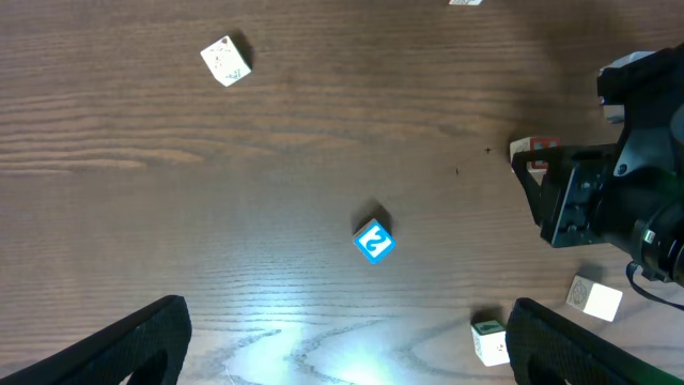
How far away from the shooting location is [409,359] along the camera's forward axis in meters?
0.361

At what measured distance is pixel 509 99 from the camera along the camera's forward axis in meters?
0.351

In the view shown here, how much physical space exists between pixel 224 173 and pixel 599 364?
338 mm

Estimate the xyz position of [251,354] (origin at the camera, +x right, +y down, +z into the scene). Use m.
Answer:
(-0.097, 0.168, 0.359)

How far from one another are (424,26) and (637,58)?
0.183m

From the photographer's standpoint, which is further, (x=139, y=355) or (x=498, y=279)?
(x=498, y=279)

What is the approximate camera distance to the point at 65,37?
0.346 meters

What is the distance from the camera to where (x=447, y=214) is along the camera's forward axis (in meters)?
0.355

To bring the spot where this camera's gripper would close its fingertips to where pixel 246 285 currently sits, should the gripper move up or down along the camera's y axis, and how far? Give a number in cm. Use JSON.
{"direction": "down", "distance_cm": 6.1}

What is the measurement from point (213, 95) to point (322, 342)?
0.905 ft

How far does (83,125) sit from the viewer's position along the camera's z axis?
1.144 ft

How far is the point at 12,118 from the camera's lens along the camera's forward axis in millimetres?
348

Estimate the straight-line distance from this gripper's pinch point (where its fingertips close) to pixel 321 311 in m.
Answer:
0.279

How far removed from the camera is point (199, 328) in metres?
0.358

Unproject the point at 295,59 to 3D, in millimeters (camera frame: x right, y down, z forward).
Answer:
(-50, -134, 348)

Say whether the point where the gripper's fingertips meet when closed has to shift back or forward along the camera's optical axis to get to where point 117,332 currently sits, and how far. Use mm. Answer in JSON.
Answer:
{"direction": "back", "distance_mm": 25}

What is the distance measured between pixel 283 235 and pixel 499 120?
24.9 centimetres

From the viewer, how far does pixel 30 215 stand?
0.352 m

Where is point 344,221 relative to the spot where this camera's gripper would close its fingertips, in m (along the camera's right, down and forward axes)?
(0.001, -0.004, 0.259)

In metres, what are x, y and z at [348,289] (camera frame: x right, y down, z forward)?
(0.004, 0.099, 0.357)

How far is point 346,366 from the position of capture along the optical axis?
36.1 cm

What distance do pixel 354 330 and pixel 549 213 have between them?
0.219 m

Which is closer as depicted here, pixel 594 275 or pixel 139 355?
pixel 139 355

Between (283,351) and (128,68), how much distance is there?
32.8 centimetres
